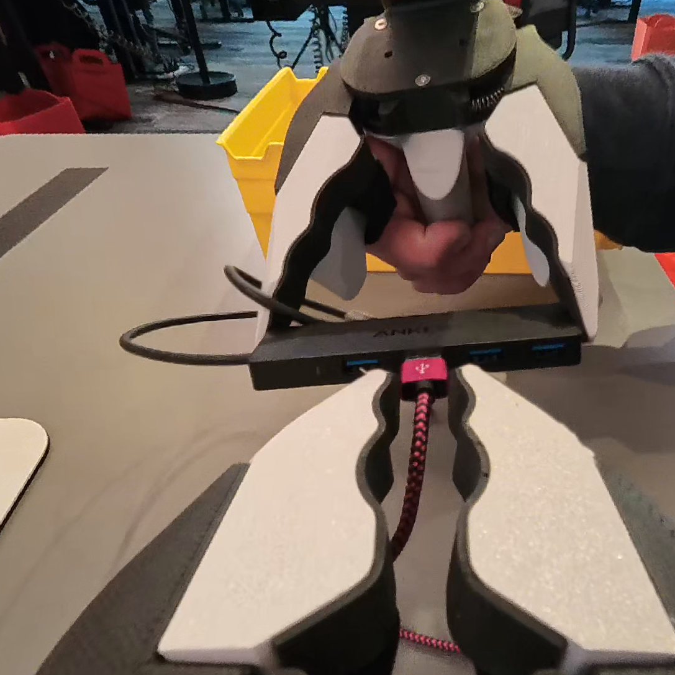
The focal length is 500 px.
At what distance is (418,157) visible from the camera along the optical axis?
22.9 cm

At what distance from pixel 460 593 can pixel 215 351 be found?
1.042 ft

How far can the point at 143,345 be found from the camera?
14.21 inches

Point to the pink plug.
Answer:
[424, 369]

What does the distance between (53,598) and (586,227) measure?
0.270 m

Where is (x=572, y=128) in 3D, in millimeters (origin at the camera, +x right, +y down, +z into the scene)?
(85, -73, 180)

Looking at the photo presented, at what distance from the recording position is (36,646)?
216 mm

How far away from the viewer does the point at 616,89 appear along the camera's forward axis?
259mm

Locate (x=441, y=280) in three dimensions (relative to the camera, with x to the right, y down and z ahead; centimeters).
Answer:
(5.8, -2.9, 27.2)

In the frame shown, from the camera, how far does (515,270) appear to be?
0.398 m

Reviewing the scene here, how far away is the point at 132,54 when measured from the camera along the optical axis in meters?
3.951

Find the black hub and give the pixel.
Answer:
(394,345)

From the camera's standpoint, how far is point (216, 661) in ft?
0.197

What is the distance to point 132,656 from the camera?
6.2cm

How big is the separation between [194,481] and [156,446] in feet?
0.127
